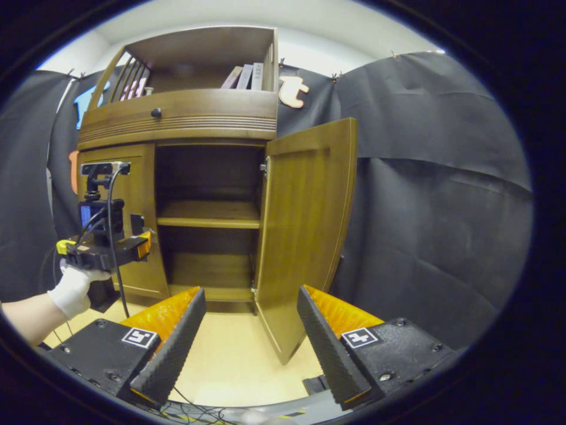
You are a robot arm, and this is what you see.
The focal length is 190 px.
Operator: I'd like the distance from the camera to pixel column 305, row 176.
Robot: 26.7 cm
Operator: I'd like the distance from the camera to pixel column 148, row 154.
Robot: 34.1 cm
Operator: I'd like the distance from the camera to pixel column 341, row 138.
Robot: 18.5 cm
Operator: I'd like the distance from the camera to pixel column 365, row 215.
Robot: 92.8 cm
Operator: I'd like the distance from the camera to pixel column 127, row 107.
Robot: 27.7 cm
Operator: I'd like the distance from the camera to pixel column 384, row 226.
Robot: 78.8 cm
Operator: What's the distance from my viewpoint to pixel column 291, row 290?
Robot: 31.0 cm
